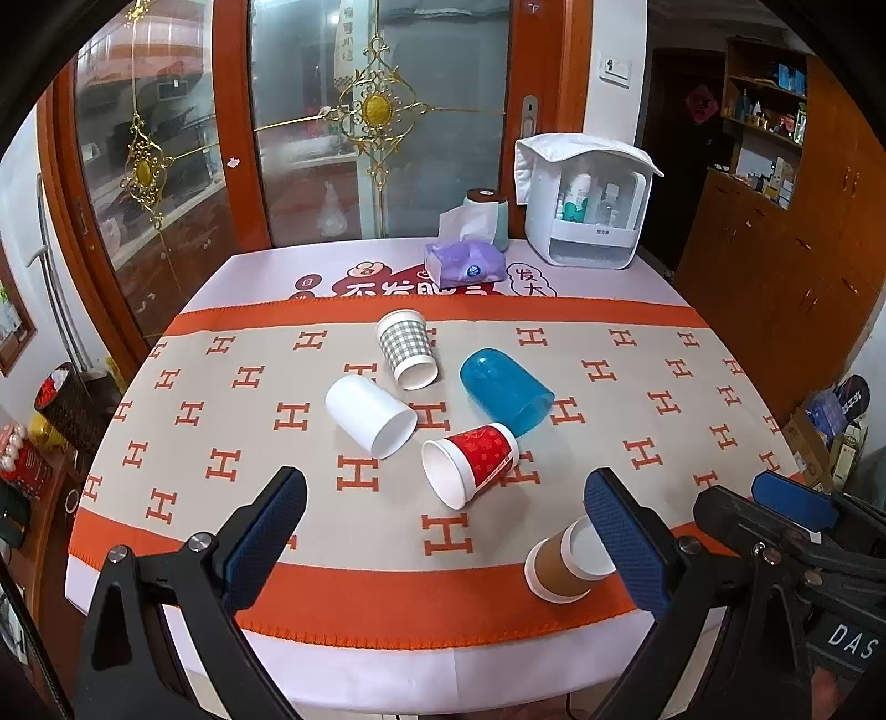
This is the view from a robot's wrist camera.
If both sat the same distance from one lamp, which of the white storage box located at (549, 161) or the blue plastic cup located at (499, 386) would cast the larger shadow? the white storage box
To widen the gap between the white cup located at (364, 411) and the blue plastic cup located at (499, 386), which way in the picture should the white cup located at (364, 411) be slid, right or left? left
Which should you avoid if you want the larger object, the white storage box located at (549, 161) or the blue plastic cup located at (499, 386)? the blue plastic cup
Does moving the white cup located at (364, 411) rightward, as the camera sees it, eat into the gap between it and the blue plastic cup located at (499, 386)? yes
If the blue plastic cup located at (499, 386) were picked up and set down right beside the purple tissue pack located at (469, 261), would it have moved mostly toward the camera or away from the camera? away from the camera
